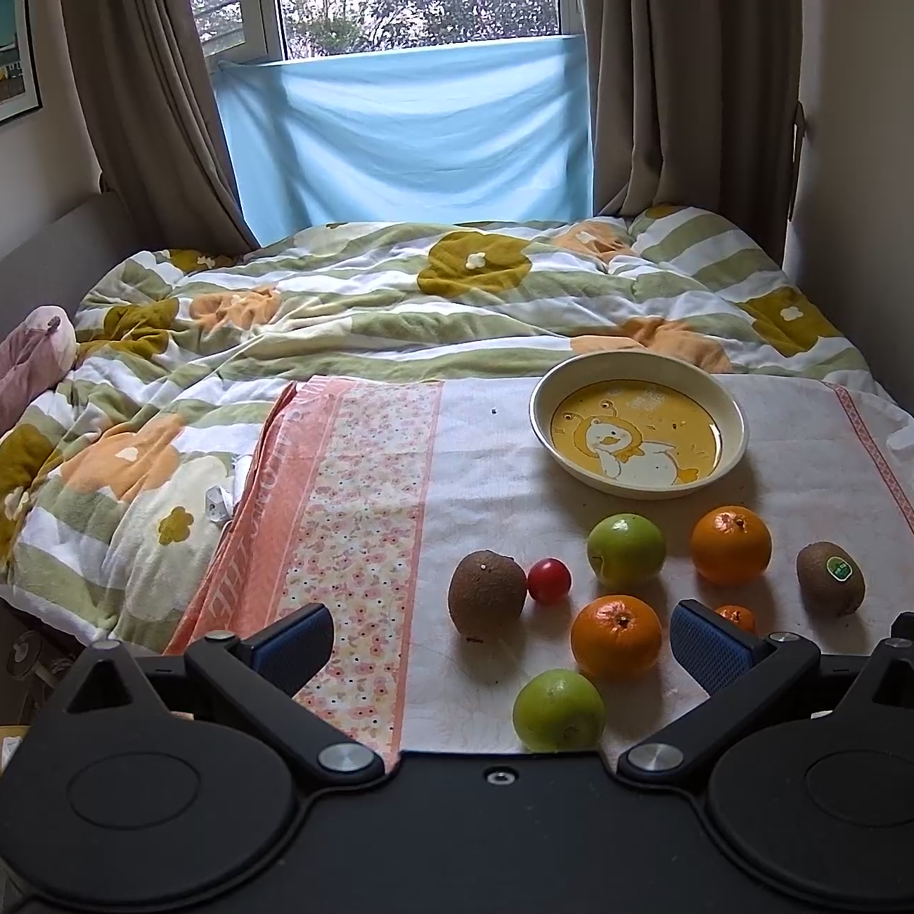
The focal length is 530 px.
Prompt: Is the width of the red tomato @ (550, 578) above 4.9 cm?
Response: No

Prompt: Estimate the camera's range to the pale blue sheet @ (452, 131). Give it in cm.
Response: 134.9

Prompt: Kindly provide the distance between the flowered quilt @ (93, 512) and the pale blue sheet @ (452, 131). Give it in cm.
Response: 142.7

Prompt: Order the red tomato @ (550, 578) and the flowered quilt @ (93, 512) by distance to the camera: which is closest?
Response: red tomato

